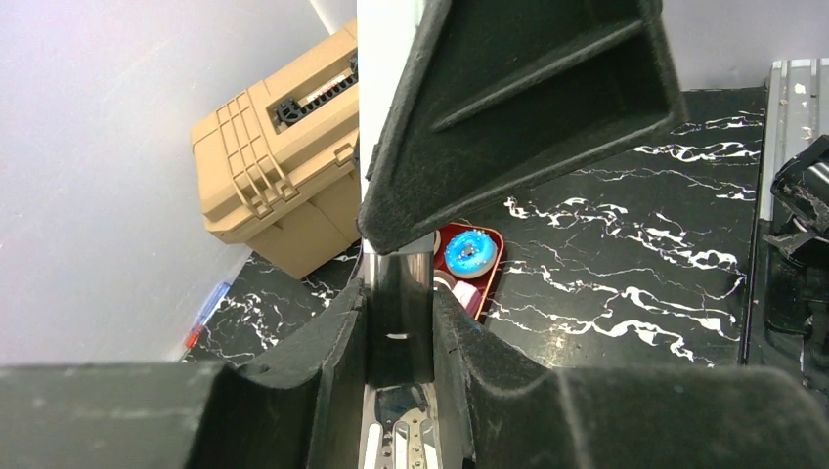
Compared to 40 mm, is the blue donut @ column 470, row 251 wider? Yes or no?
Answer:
Yes
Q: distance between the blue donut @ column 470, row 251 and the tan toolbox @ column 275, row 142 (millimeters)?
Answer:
About 283 mm
